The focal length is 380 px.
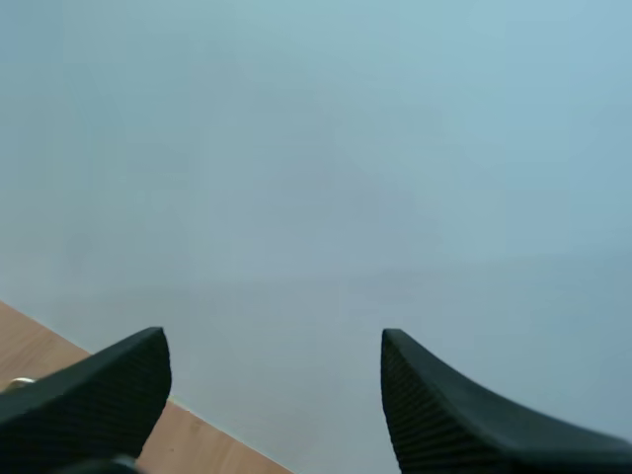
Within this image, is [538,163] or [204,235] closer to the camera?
[538,163]

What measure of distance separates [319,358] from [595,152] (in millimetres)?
272

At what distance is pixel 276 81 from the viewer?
26.0 centimetres

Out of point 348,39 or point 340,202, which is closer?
point 348,39

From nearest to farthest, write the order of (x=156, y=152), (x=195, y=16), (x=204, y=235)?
(x=195, y=16) → (x=156, y=152) → (x=204, y=235)

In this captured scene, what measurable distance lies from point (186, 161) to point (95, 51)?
4.13 inches

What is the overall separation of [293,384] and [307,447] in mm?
94

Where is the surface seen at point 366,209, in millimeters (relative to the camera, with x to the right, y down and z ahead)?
(36, -23, 282)

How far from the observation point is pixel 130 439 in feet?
0.31

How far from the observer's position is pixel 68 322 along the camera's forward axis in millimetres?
476

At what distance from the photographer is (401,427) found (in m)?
0.09

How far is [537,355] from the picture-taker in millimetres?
290

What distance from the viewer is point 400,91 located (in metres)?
0.24

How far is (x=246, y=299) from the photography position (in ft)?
1.19

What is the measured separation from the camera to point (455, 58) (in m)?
0.22

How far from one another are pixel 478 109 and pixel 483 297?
13.6 cm

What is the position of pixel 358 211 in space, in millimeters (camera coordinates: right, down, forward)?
(30, -22, 285)

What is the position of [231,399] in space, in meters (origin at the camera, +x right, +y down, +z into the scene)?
(-0.100, 0.182, 0.436)

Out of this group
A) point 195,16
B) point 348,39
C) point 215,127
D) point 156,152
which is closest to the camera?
point 348,39

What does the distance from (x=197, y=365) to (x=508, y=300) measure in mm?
329

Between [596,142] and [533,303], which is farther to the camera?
[533,303]

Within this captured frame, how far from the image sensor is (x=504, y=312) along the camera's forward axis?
28.3 centimetres
